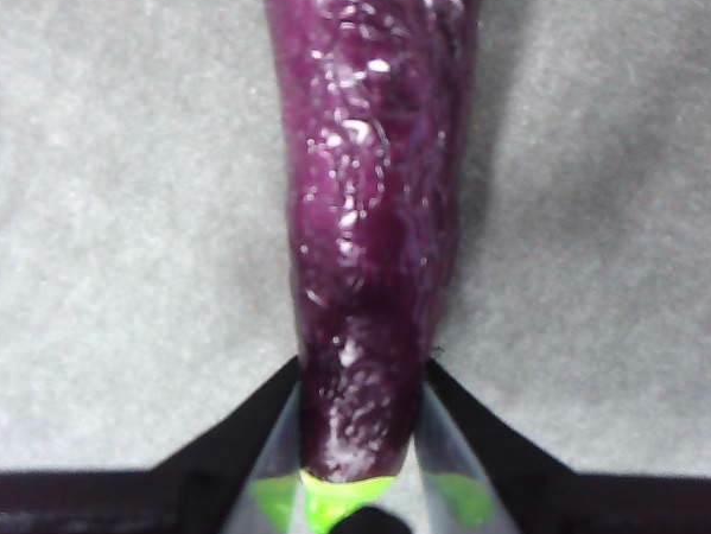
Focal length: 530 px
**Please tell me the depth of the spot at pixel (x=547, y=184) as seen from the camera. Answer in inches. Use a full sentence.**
From the viewpoint of this photo, the spot at pixel (x=547, y=184) is 5.0 in away.

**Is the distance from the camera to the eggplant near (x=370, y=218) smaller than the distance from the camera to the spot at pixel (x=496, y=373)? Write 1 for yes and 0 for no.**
1

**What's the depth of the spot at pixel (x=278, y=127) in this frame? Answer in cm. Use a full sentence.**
The estimated depth of the spot at pixel (x=278, y=127) from the camera is 13.3 cm.

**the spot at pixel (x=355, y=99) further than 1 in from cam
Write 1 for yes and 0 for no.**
1

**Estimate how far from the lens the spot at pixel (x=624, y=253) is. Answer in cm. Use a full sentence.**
From where the picture was taken, the spot at pixel (x=624, y=253) is about 12.9 cm away.

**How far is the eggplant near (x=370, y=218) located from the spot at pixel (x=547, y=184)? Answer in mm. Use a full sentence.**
In the real scene, the eggplant near (x=370, y=218) and the spot at pixel (x=547, y=184) are separated by 57 mm, point to point.

